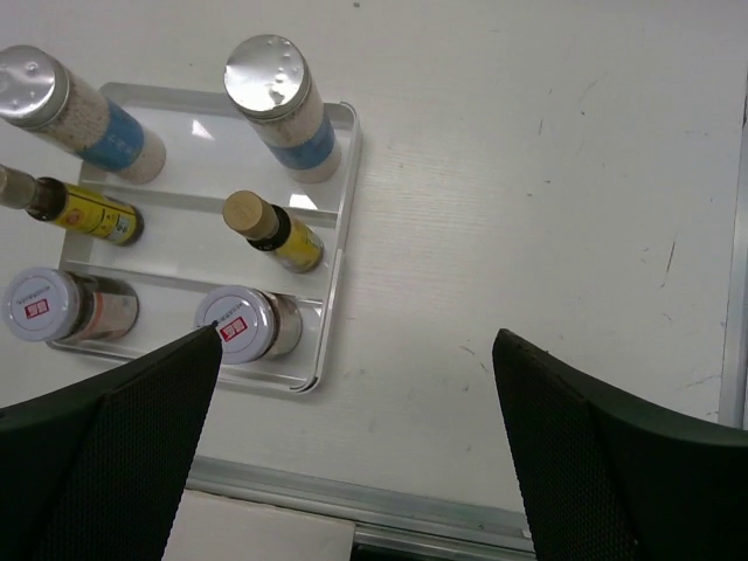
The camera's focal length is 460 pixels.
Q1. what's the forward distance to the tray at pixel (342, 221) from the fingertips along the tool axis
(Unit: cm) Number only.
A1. 23.3

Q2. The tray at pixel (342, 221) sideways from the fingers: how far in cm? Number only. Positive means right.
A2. -2.4

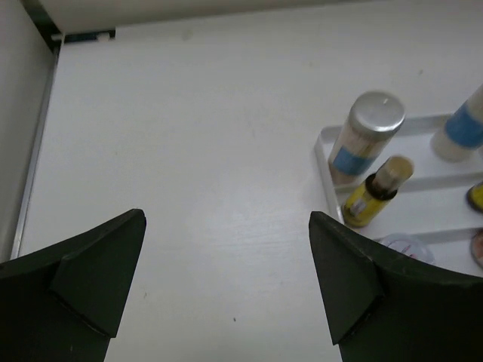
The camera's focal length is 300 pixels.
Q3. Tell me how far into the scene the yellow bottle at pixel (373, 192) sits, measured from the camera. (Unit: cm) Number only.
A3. 33.9

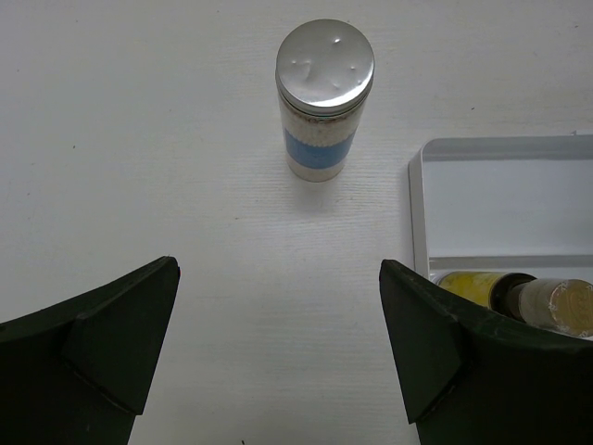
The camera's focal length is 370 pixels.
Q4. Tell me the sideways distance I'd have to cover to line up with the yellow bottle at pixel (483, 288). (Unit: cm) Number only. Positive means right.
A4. 13.2

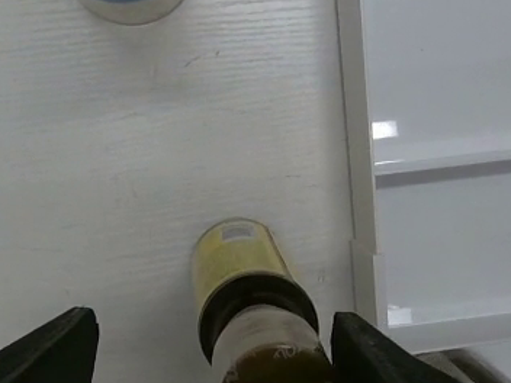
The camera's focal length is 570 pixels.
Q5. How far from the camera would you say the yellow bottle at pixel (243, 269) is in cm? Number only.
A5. 17.9

